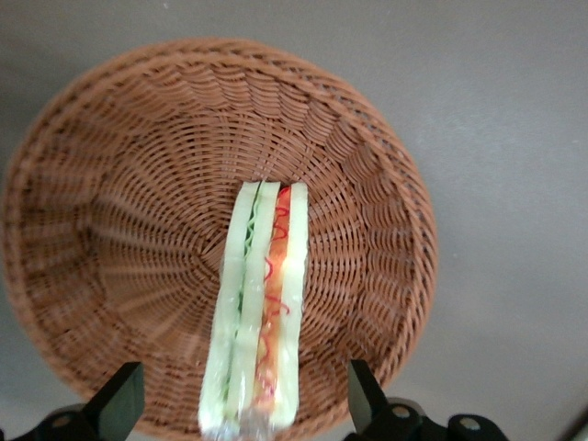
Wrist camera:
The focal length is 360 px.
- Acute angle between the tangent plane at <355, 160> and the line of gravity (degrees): 29
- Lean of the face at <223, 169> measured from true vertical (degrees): 89
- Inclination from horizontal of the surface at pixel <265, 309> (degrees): 42
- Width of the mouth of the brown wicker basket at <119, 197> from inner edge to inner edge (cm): 26.9
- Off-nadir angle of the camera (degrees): 14
